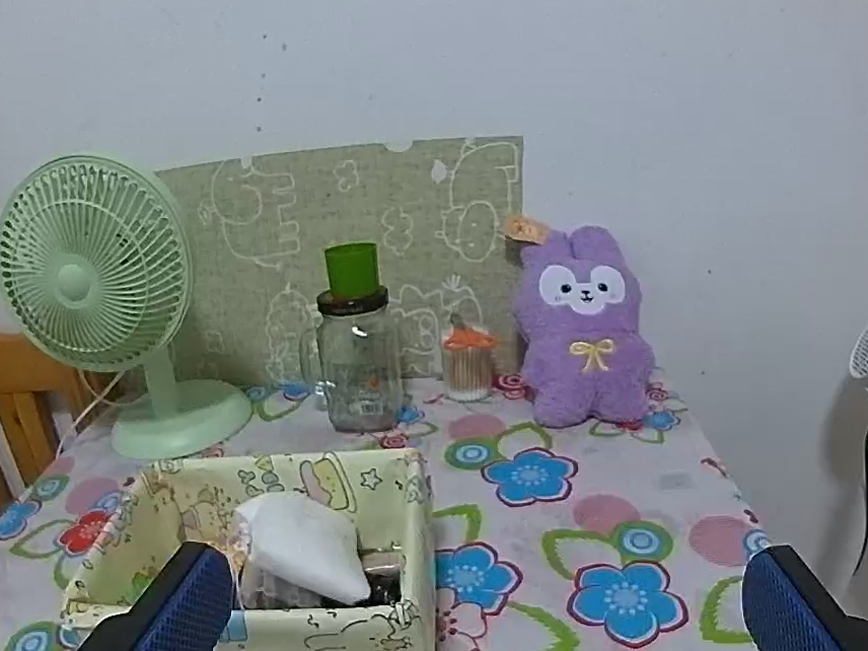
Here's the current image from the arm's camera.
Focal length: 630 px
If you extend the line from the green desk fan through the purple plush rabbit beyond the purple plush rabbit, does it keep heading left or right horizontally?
right
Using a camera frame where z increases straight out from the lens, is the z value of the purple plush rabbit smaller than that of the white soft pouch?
no
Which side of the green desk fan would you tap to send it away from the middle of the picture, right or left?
right
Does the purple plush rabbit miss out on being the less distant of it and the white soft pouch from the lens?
yes
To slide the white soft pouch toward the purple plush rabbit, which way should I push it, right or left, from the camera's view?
right
